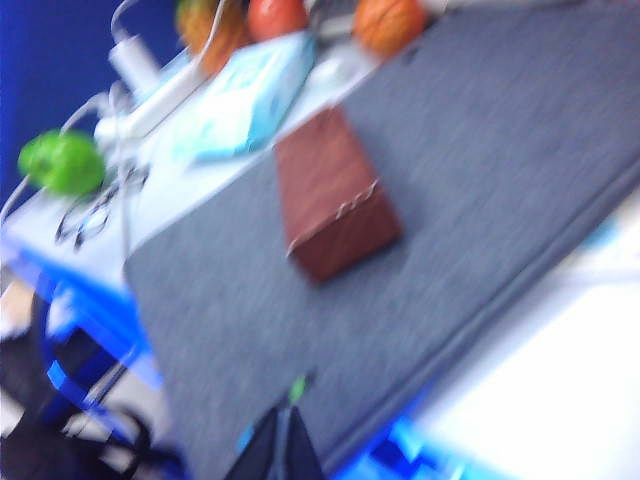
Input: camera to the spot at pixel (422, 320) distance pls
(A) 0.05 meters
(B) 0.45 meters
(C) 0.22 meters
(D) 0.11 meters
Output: (C) 0.22 meters
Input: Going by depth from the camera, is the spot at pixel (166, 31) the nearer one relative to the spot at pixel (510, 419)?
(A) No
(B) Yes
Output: (A) No
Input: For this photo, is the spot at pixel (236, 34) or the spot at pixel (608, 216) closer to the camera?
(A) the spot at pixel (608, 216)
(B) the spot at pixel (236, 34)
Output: (A) the spot at pixel (608, 216)
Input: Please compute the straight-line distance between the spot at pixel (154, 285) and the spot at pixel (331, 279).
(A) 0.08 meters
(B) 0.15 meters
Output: (B) 0.15 meters
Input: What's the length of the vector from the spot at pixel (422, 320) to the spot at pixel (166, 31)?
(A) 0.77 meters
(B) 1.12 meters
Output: (A) 0.77 meters
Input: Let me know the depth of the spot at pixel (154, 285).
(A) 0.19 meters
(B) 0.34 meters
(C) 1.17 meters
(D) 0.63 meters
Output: (B) 0.34 meters
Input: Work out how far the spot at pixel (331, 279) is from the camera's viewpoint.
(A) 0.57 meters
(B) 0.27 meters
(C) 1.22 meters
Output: (B) 0.27 meters
